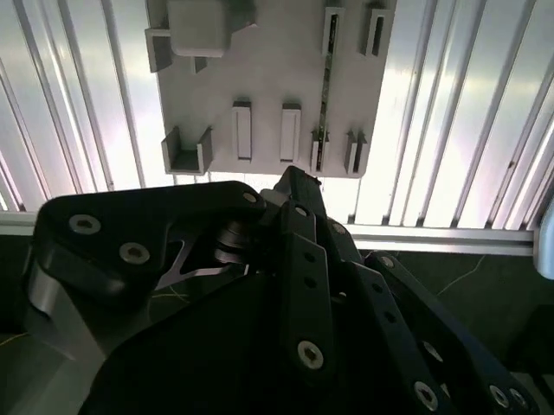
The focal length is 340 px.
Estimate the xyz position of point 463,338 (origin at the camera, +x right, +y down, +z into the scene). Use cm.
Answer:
(5.2, 3.7, 9.4)

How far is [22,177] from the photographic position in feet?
1.280

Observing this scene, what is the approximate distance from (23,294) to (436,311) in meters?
0.110

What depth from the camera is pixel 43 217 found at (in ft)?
0.234

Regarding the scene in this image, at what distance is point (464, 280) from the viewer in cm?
145.5

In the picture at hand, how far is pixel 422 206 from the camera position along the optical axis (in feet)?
1.281

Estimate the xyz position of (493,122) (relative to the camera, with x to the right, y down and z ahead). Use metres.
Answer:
(0.214, -0.081, 0.333)

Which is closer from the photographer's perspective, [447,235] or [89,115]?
[89,115]

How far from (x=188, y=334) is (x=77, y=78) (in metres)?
0.348

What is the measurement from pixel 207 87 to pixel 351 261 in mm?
259

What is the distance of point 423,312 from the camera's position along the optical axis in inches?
4.10

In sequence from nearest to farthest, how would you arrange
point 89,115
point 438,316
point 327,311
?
point 327,311, point 438,316, point 89,115

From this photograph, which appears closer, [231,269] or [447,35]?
[231,269]

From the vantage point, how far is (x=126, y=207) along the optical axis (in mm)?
85

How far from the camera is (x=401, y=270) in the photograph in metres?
0.121

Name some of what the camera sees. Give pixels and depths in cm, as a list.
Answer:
- gray fixture plate [259,77]: 31.3 cm
- raised edge rail [449,239]: 41.0 cm

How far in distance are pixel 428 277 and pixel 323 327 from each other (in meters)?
1.551

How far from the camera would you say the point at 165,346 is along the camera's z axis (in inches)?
2.46
